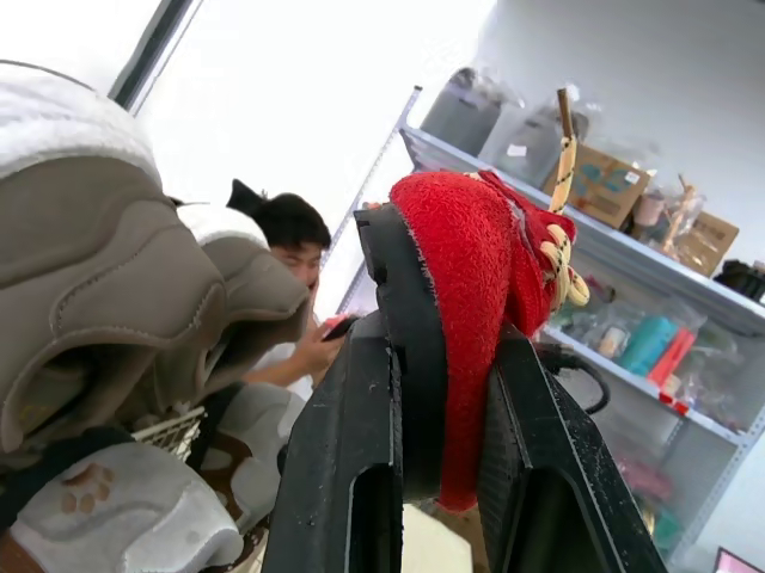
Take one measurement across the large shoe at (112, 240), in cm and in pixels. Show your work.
Actual span ≈ 11.8 cm
Edges: (112, 103), (112, 414)
Apparent span = 414 - 103 = 311 px
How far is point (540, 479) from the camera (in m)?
0.06
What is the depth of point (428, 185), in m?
0.09
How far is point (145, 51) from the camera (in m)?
1.16
